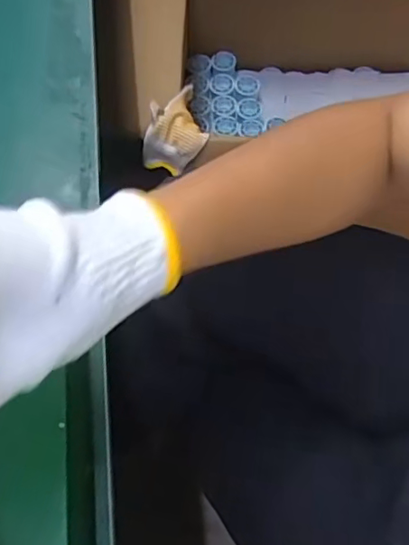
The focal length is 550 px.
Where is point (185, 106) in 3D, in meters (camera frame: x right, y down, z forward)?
(-0.030, -0.263, 0.855)

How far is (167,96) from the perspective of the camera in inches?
46.93

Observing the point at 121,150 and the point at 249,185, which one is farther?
the point at 121,150

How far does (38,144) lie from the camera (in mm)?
490

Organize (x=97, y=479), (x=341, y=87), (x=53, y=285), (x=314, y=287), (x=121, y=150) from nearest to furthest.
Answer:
1. (x=53, y=285)
2. (x=97, y=479)
3. (x=314, y=287)
4. (x=121, y=150)
5. (x=341, y=87)

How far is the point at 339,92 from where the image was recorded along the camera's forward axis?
4.237 feet

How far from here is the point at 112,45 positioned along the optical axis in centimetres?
111.5

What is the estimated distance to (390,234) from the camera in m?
0.410

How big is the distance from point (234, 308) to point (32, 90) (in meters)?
0.273

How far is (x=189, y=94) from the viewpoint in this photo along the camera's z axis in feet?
2.909

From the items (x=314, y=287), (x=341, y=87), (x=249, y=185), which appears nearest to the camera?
(x=249, y=185)

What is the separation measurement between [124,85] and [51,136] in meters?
0.723

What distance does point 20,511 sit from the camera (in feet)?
1.084

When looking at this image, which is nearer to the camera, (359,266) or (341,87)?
(359,266)

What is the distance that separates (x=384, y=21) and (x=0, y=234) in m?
1.275

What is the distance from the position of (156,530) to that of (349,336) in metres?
0.832

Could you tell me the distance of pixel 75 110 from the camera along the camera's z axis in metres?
0.493

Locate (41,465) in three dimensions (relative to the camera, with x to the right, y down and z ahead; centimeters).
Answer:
(-9.6, 11.2, 33.6)

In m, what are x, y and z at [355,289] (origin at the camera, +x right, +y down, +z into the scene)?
(0.118, 0.012, 0.438)

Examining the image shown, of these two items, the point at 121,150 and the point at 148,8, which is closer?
the point at 121,150

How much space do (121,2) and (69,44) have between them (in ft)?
2.079

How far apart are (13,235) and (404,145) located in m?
0.275

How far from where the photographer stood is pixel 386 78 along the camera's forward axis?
50.66 inches
